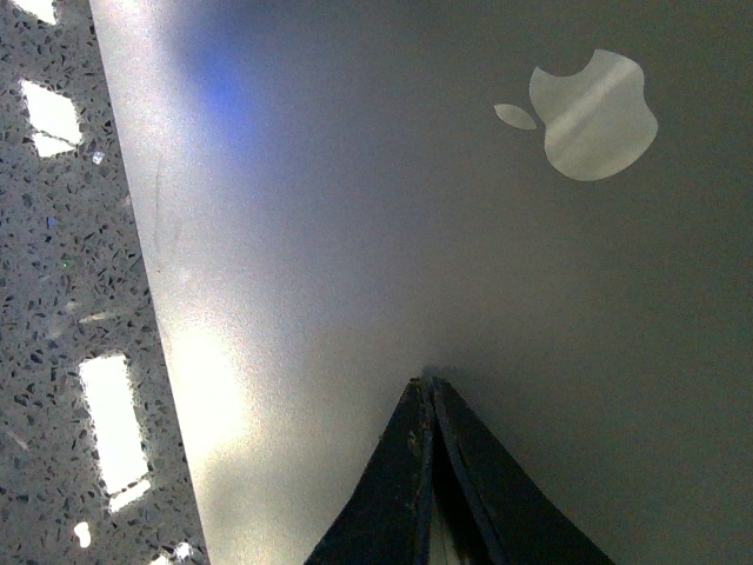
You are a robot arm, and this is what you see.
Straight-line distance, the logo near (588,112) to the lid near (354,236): 6 centimetres.
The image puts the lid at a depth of 11 centimetres.
